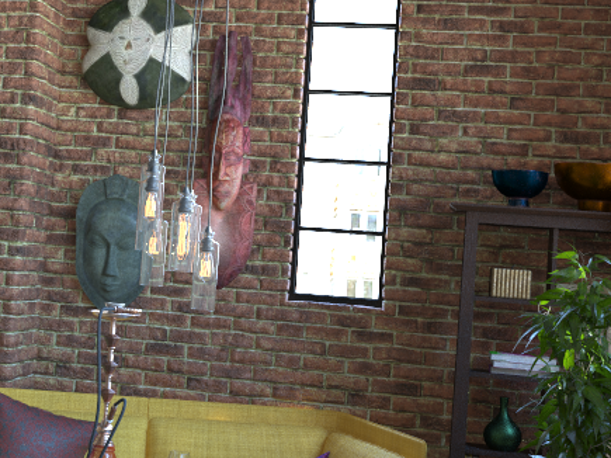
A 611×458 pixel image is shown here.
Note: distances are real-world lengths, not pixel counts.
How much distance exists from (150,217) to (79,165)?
6.06 feet

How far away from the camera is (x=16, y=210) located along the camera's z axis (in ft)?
17.2

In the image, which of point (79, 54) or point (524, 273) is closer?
point (524, 273)

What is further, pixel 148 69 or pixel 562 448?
pixel 148 69

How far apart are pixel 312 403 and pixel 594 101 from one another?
1.76 m

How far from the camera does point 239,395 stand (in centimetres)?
548

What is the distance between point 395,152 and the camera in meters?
5.45

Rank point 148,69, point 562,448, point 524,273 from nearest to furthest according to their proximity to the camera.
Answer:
point 562,448 < point 524,273 < point 148,69

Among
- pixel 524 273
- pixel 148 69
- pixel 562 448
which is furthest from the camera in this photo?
pixel 148 69

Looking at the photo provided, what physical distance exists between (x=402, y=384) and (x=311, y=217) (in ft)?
2.73

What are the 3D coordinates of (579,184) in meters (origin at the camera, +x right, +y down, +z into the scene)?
(1.07, -0.18, 5.04)

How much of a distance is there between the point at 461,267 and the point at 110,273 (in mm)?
1519

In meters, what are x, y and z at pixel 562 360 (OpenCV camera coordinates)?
(0.83, 0.42, 4.21)

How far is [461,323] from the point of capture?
5.06 meters

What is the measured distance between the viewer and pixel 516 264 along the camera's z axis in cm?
540

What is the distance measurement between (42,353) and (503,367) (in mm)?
2031

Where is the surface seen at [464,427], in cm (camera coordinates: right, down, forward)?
(62, 78, 504)

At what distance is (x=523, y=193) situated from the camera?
5.05 m

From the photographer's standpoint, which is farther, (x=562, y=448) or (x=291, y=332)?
(x=291, y=332)

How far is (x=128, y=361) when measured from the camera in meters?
5.53

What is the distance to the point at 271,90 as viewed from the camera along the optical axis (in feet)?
18.1

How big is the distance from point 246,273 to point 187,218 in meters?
1.64

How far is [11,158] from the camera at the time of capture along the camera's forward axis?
525 cm
